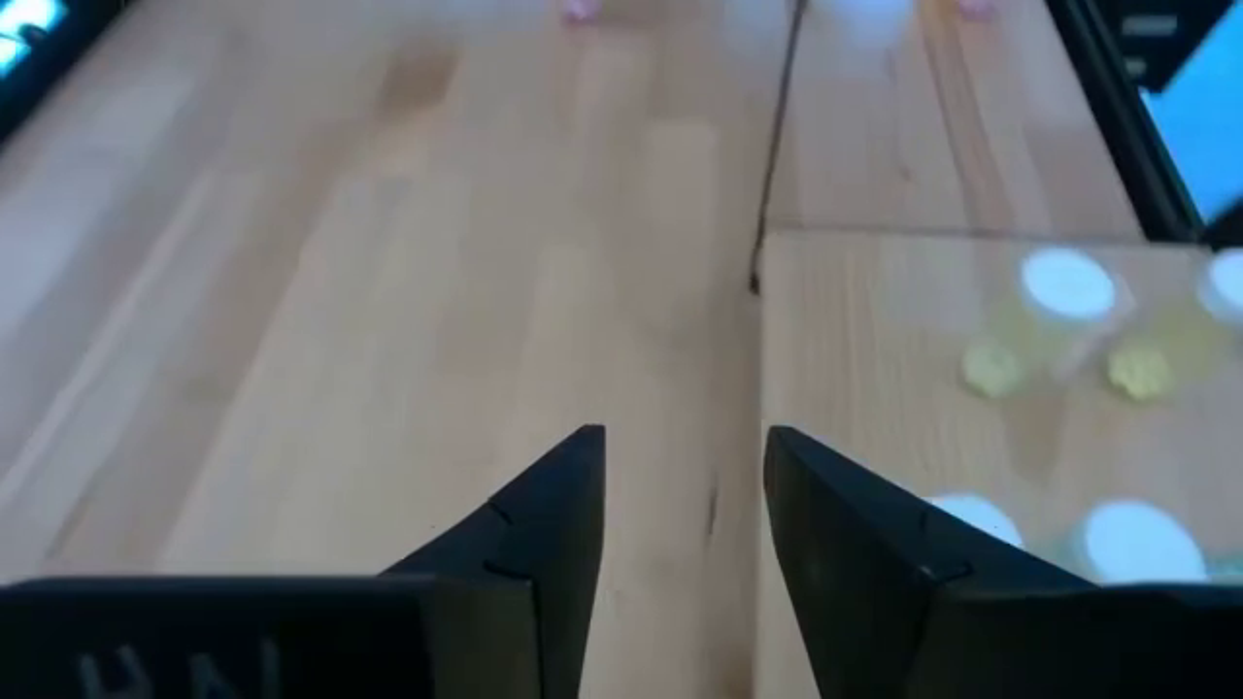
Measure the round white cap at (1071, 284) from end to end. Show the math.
Physical size ≈ 2.8 cm
Endpoints: (1022, 284), (1113, 284)
Size in the image = 1113 - 1022 = 91 px
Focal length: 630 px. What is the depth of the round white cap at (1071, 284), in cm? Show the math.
Distance = focal length · physical size / size in the image = 630 · 2.8 / 91 = 19.4 cm
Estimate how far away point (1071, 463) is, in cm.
23.0
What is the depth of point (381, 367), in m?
0.320
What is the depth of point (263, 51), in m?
0.468
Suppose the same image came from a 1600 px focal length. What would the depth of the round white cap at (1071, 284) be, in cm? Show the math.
Distance = focal length · physical size / size in the image = 1600 · 2.8 / 91 = 49.2 cm
